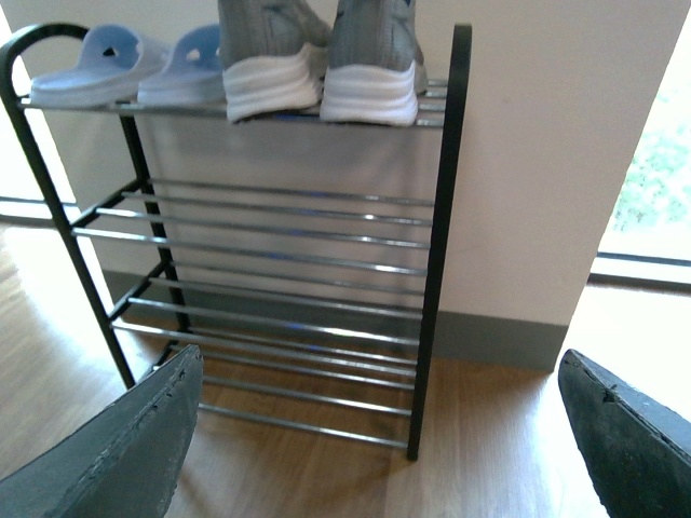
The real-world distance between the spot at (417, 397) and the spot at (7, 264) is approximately 129 centimetres.
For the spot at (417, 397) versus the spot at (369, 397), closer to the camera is the spot at (417, 397).
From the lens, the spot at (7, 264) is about 125 centimetres away.
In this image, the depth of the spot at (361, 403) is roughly 74 centimetres.
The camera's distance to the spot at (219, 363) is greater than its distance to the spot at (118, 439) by 74 centimetres.
